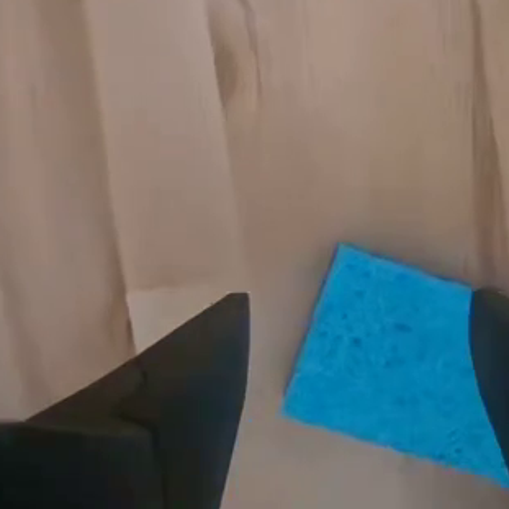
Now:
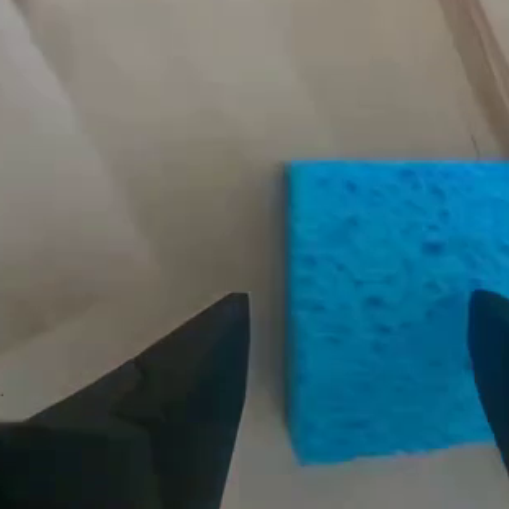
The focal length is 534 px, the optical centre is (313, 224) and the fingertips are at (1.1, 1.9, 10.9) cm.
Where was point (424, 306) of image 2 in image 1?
[385, 358]
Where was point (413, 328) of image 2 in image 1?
[374, 366]
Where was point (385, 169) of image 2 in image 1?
[390, 271]
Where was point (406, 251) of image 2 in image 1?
[385, 322]
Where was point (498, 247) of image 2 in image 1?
[444, 339]
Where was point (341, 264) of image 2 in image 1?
[345, 314]
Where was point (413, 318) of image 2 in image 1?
[376, 361]
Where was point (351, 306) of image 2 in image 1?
[342, 340]
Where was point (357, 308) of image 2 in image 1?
[345, 342]
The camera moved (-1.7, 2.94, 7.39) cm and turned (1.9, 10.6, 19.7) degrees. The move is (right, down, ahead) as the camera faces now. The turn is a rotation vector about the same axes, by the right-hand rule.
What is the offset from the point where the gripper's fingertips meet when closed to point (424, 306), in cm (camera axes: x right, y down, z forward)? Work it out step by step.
Same point in image 1: (385, 358)
Lens distortion: small
Corrected for the turn = (385, 358) rotated by (-1.9, -10.6, -19.7) degrees = (331, 359)
Disparity in x = 331 − 424 = -93 px
Pixels from centre = 331 − 313 = 18 px
Depth = (focal length × move right − pixels from centre × move ahead) ÷ disparity = (534 × (-1.7) − 18 × 7.39) ÷ (-93) = (-907.8 − 133.02) ÷ (-93) = -1040.82 ÷ (-93) = 11.2 cm
Right of the camera = (x − centre x) × depth ÷ focal length = (424 − 313) × 11.2 ÷ 534 = 2.3 cm
Down from the camera = (y − centre y) × depth ÷ focal length = (306 − 224) × 11.2 ÷ 534 = 1.7 cm
Offset = (right, down, depth) − fingertips = (2.3, 1.7, 11.2) − (1.1, 1.9, 10.9) = (1.2, -0.2, 0.3) cm
Is that point where the fingertips would close? yes
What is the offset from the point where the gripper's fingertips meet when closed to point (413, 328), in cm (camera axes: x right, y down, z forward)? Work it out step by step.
Same point in image 1: (374, 366)
Lens distortion: small
Corrected for the turn = (374, 366) rotated by (-1.9, -10.6, -19.7) degrees = (324, 371)
Disparity in x = 324 − 413 = -89 px
Pixels from centre = 324 − 313 = 11 px
Depth = (focal length × move right − pixels from centre × move ahead) ÷ disparity = (534 × (-1.7) − 11 × 7.39) ÷ (-89) = (-907.8 − 81.29) ÷ (-89) = -989.09 ÷ (-89) = 11.1 cm
Right of the camera = (x − centre x) × depth ÷ focal length = (413 − 313) × 11.1 ÷ 534 = 2.1 cm
Down from the camera = (y − centre y) × depth ÷ focal length = (328 − 224) × 11.1 ÷ 534 = 2.2 cm
Offset = (right, down, depth) − fingertips = (2.1, 2.2, 11.1) − (1.1, 1.9, 10.9) = (1.0, 0.3, 0.2) cm
Is that point where the fingertips would close? yes
